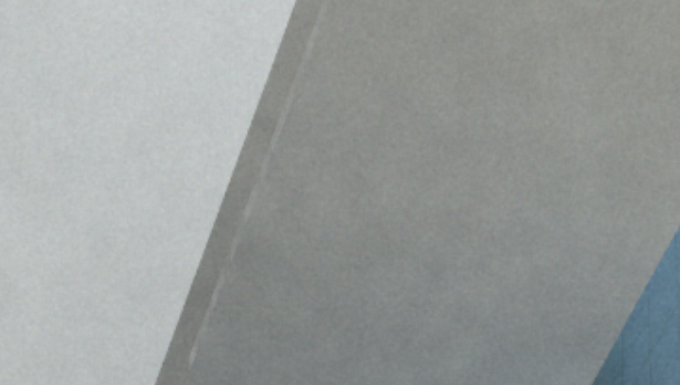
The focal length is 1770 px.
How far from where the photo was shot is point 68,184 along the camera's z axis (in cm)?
98.8

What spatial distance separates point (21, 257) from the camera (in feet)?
3.437

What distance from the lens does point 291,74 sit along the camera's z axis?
2.640 ft

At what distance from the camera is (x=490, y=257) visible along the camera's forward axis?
94.1cm

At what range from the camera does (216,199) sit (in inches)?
33.09

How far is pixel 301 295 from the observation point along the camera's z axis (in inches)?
35.23
